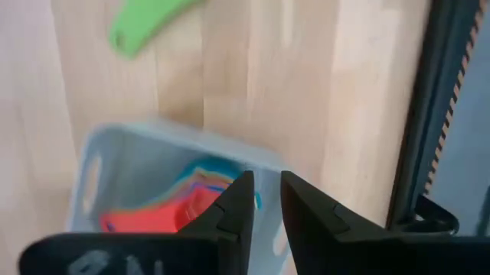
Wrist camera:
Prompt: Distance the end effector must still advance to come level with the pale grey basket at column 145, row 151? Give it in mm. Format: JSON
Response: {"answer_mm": 154}

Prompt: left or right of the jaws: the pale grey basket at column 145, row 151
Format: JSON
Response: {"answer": "left"}

